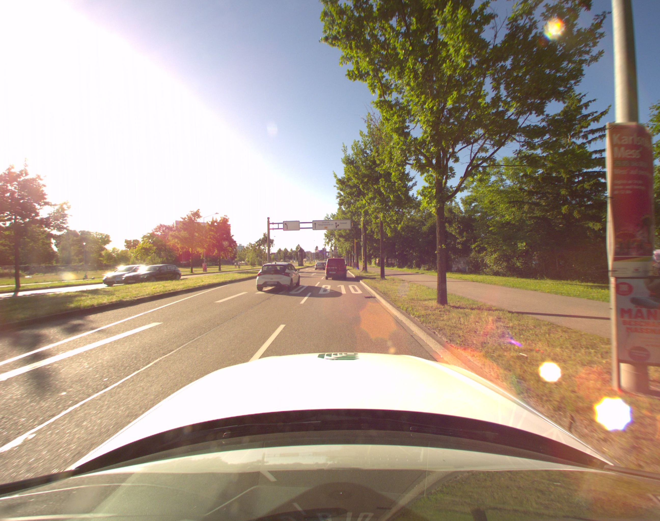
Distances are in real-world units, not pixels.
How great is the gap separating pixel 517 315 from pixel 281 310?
6146 mm

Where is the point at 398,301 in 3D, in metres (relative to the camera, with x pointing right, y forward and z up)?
(2.06, 8.01, -1.36)

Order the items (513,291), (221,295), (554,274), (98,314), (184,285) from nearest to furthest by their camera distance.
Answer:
(98,314) → (513,291) → (221,295) → (184,285) → (554,274)

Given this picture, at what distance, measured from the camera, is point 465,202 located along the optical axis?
26.7 meters

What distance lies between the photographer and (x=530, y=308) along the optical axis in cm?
654

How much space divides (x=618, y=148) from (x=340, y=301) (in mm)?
7455

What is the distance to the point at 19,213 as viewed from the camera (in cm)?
1724

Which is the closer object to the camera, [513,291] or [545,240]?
[513,291]

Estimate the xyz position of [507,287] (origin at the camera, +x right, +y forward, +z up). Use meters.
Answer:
(7.35, 10.47, -1.20)

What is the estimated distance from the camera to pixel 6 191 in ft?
54.4

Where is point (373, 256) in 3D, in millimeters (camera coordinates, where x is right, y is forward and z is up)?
(8969, 56802, 697)

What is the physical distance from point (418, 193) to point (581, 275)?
15.0 metres

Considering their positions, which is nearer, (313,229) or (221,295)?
(221,295)

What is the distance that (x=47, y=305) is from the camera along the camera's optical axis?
7419 mm

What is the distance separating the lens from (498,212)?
58.9 feet

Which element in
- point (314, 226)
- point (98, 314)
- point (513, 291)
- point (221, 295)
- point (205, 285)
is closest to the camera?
point (98, 314)

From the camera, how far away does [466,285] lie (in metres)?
11.8

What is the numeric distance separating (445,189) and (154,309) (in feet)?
31.2

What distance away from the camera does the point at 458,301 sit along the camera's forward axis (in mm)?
7719

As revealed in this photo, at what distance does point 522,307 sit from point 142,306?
11.5m

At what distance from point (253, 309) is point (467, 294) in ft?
25.3

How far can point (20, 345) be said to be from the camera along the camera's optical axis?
445 centimetres

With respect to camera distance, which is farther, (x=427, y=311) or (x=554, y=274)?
(x=554, y=274)
